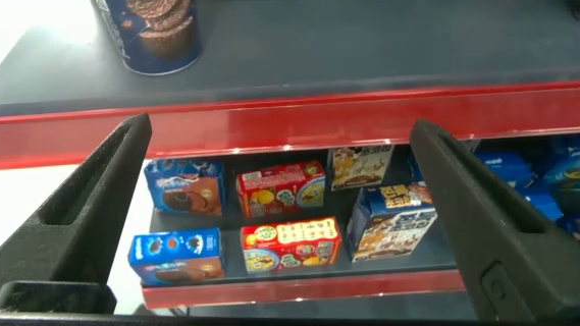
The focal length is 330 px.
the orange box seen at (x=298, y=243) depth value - 493 millimeters
